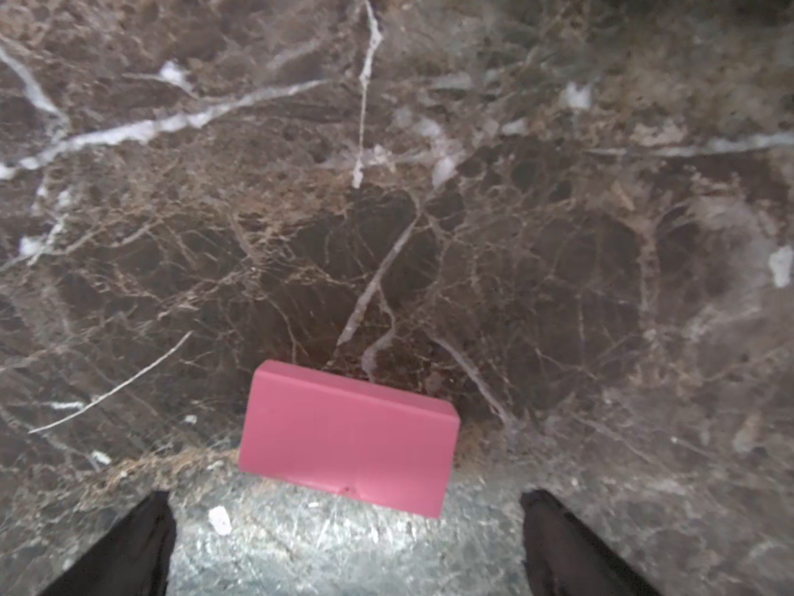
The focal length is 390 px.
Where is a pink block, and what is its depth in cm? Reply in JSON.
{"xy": [336, 434], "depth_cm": 11.1}
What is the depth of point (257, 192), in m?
0.124
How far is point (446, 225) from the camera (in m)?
0.121
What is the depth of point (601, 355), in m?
0.120
